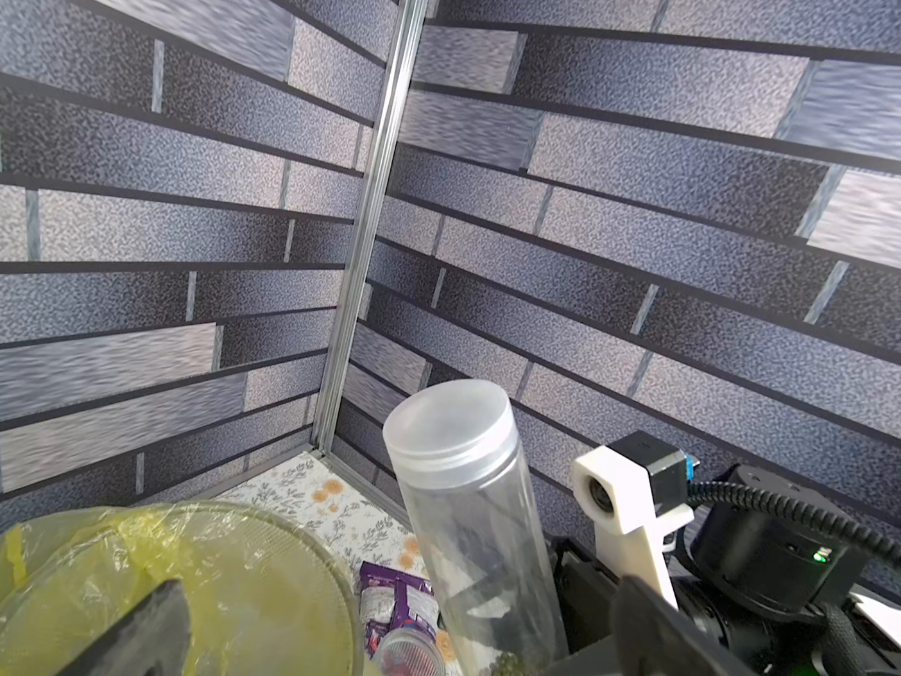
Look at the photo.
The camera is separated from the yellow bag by 38.5 cm.
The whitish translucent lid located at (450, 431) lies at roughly 16.1 cm from the camera.
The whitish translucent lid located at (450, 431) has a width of 4.8 cm.
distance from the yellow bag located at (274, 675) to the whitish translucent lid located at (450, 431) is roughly 35.3 cm
